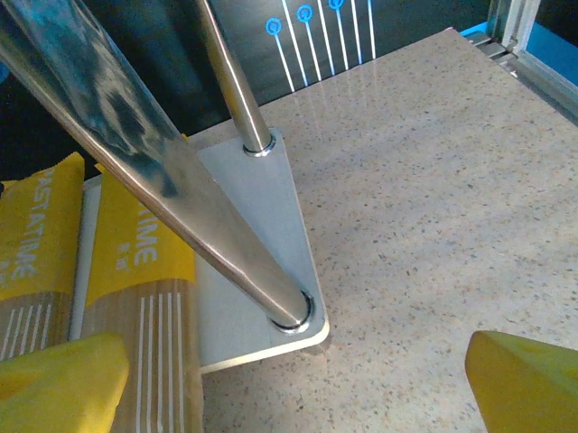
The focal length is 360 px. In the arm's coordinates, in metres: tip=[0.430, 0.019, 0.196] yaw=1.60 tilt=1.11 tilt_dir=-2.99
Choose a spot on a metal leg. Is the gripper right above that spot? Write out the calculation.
Metal leg: at (101, 125)
Where the gripper would land: (364, 427)
Error right in the image ≈ -0.035 m
Error up in the image ≈ 0.042 m
Image right, in the arm's axes = (cos(yaw), sin(yaw)) = (cos(1.60), sin(1.60)) = (-0.029, 1.000)
Image up, in the arm's axes = (-sin(yaw), cos(yaw)) = (-1.000, -0.029)
Move = error right * image right + error up * image up = -0.035 * (-0.029, 1.000) + 0.042 * (-1.000, -0.029) = (-0.041, -0.036) m
Target = tip + move = (0.430, 0.019) + (-0.041, -0.036) = (0.389, -0.017) m
Length of the move = sqrt((-0.041)^2 + (-0.036)^2) = 0.055 m
Lined up (within 0.02 m)? 0.055 >= 0.02, so no
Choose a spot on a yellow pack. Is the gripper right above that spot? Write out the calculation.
Yellow pack: at (41, 205)
Where the gripper would land: (364, 427)
Error right in the image ≈ -0.253 m
Error up in the image ≈ 0.169 m
Image right, in the arm's axes = (cos(yaw), sin(yaw)) = (cos(1.60), sin(1.60)) = (-0.029, 1.000)
Image up, in the arm's axes = (-sin(yaw), cos(yaw)) = (-1.000, -0.029)
Move = error right * image right + error up * image up = -0.253 * (-0.029, 1.000) + 0.169 * (-1.000, -0.029) = (-0.162, -0.258) m
Target = tip + move = (0.430, 0.019) + (-0.162, -0.258) = (0.268, -0.239) m
Length of the move = sqrt((-0.162)^2 + (-0.258)^2) = 0.305 m
Lined up (within 0.02 m)? 0.305 >= 0.02, so no
